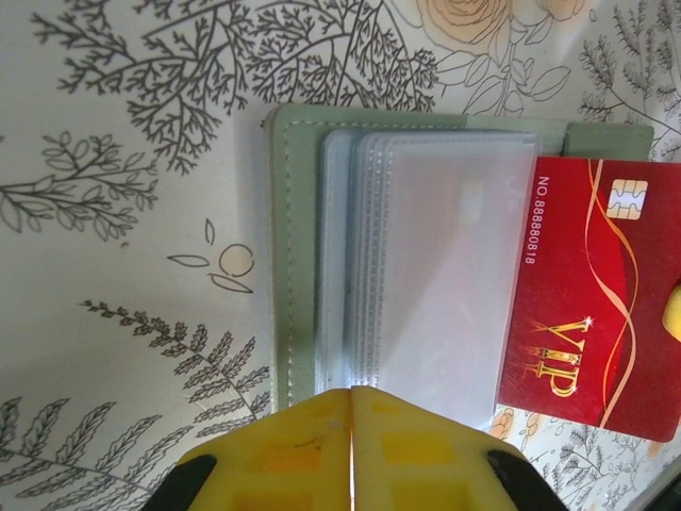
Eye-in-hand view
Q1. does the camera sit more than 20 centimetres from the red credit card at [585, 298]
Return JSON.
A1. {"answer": false}

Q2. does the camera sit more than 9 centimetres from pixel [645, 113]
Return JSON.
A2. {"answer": true}

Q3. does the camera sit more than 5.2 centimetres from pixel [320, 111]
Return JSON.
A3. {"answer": true}

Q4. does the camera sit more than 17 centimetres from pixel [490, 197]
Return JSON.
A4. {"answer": false}

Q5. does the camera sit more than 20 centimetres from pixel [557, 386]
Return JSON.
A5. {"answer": false}

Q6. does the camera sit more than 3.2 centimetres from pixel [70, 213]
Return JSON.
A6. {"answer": true}

